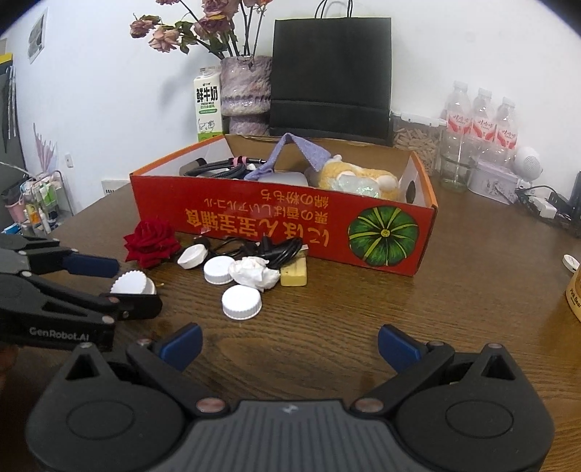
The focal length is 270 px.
Measured from the camera, pixel column 415, row 94 is 483 mm away.
Of the two, pixel column 179, row 94 and the yellow block at column 294, row 275, the farther is pixel column 179, row 94.
The camera sees the white cap at column 241, row 302 at a depth of 194 mm.
